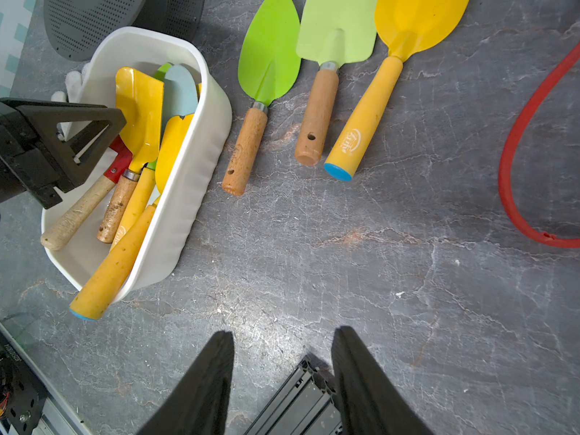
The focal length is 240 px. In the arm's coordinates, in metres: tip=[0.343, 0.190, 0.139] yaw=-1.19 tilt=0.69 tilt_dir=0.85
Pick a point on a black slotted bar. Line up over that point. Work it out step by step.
Black slotted bar: at (297, 402)
Where the gripper would land: (335, 292)
Offset right in the picture ≈ -0.030 m
Offset up in the picture ≈ -0.082 m
Picture right, in the arm's axes = (cos(yaw), sin(yaw)) = (cos(-1.19), sin(-1.19)) = (0.372, -0.928)
Picture up, in the arm's axes = (-sin(yaw), cos(yaw)) = (0.928, 0.372)
Move = offset right × picture right + offset up × picture up = -0.030 × (0.372, -0.928) + (-0.082) × (0.928, 0.372) = (-0.087, -0.003) m
Goal = tip + move = (0.343, 0.190) + (-0.087, -0.003) = (0.256, 0.187) m
Length of the move = √((-0.087)² + (-0.003)²) = 0.087 m
Lined up to begin with (within 0.02 m)? 0.087 ≥ 0.02, so no
